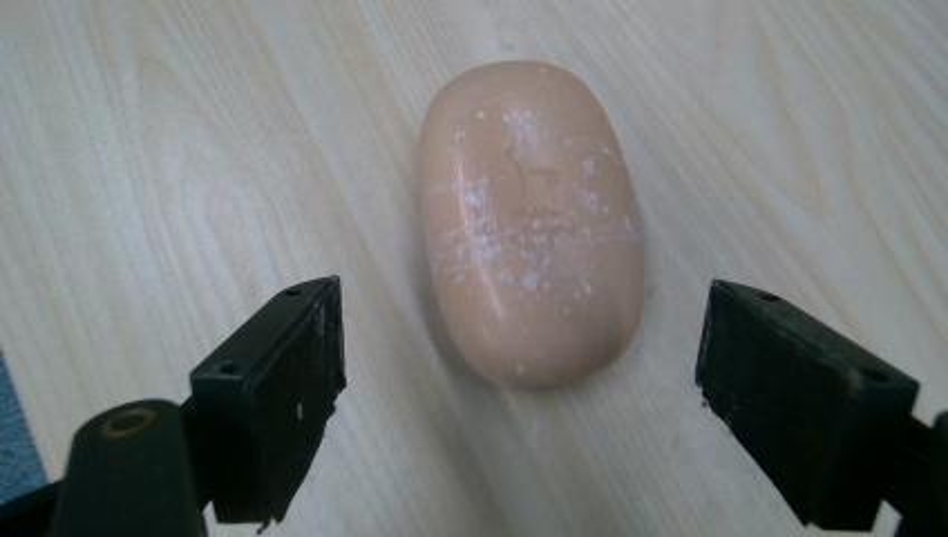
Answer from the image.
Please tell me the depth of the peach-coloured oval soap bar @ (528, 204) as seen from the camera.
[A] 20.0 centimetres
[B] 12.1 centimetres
[B] 12.1 centimetres
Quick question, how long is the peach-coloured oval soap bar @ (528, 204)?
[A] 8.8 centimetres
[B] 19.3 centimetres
[A] 8.8 centimetres
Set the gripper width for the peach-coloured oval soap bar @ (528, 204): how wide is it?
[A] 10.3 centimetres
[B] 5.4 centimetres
[B] 5.4 centimetres
